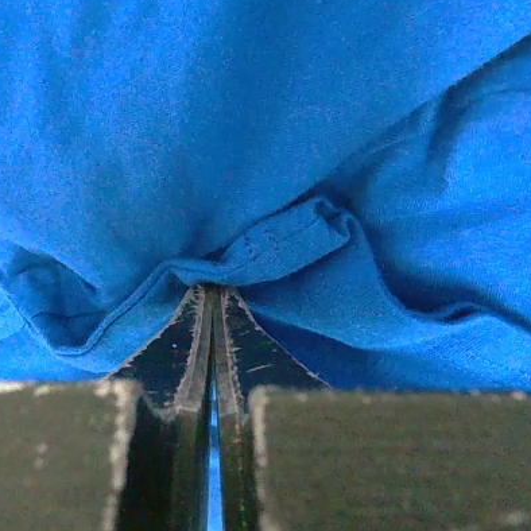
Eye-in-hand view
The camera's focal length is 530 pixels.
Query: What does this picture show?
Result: A close-up of the worn, dark jaws of a gripper at the edge of a rumpled blue cloth with a stitched hem.
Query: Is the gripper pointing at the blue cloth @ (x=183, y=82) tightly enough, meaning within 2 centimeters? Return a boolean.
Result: False
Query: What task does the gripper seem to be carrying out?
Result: It seems to be grasping or handling a piece of fabric, perhaps to fold or move it.
